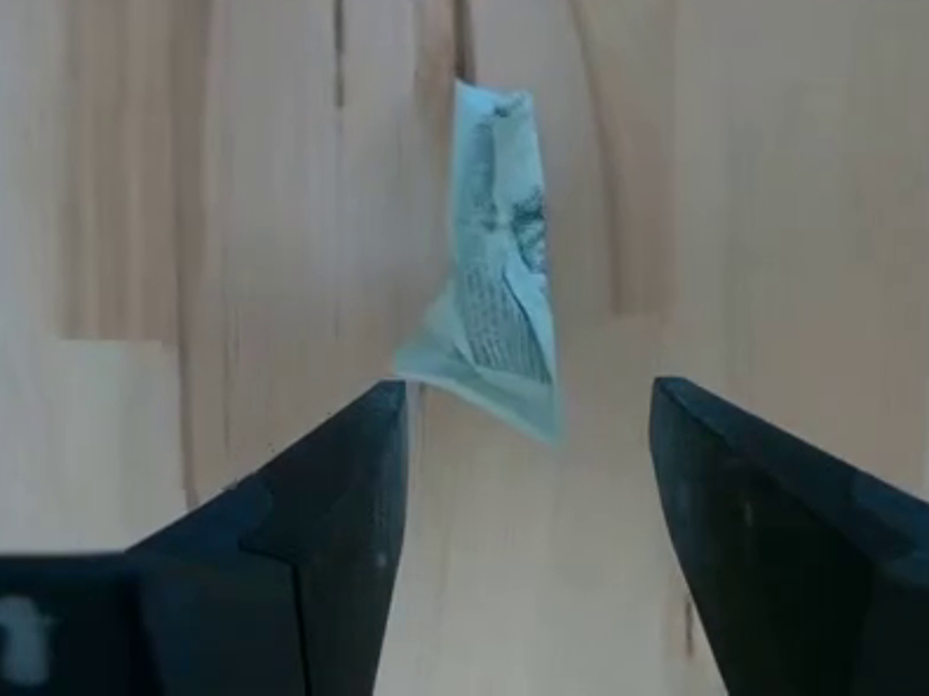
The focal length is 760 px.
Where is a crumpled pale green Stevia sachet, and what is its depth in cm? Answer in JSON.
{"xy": [498, 287], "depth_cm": 12.0}
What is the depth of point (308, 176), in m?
0.133
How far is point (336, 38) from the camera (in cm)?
13.0
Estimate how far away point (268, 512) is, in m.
0.067
